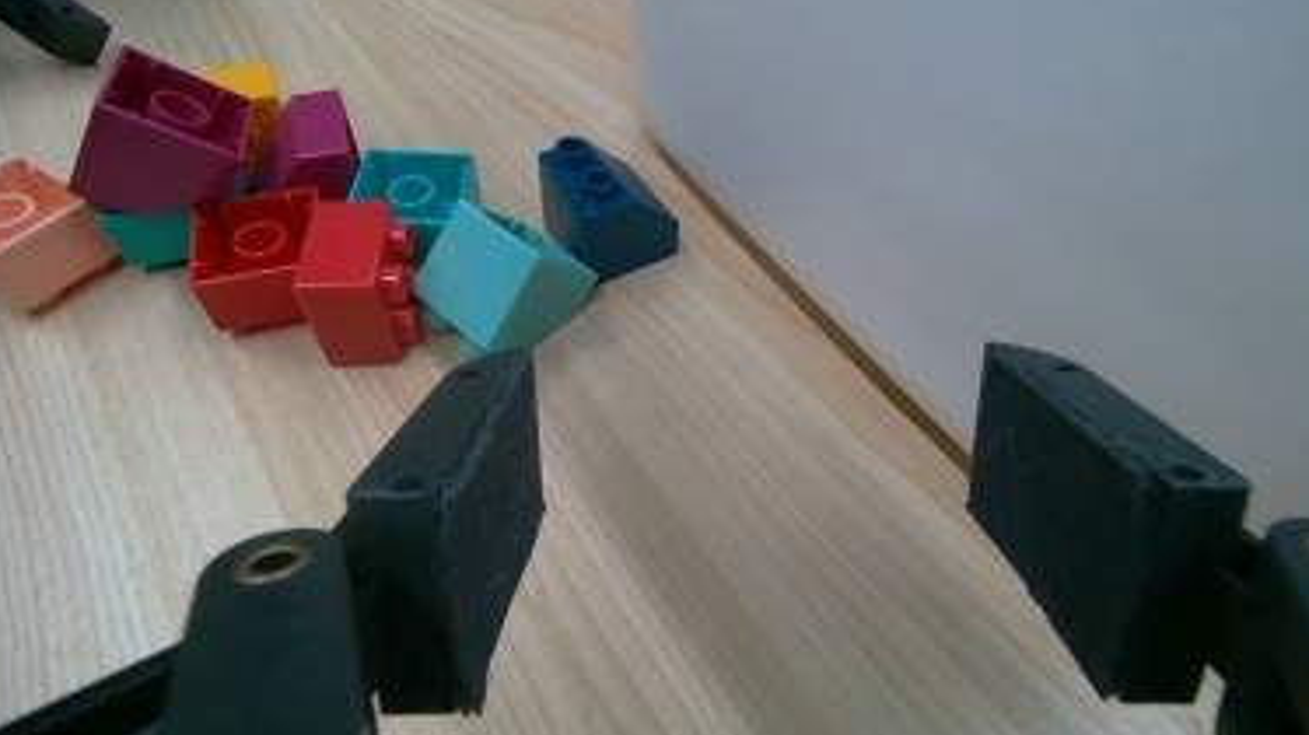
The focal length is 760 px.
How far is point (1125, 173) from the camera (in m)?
0.126
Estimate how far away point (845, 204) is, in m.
0.190
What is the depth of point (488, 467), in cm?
7.7
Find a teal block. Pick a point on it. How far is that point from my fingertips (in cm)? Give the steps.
Where the fingertips would meet: at (755, 387), depth ≈ 11.2 cm
Teal block: at (502, 281), depth ≈ 19.5 cm
Ahead = object depth - fingertip depth = 19.5 - 11.2 = 8.3 cm
Right of the fingertips ≈ -5.8 cm
Down from the fingertips ≈ -2.2 cm
Distance = √(ahead² + right² + down²) = √(8.3² + (-5.8)² + (-2.2)²) = 10.4 cm
